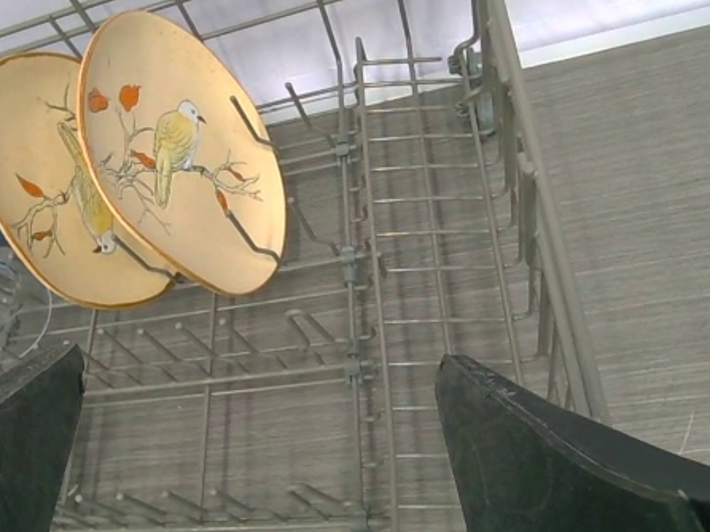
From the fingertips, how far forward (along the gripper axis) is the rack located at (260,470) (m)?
0.11
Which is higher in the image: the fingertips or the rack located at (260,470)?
the fingertips
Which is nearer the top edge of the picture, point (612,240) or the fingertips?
point (612,240)
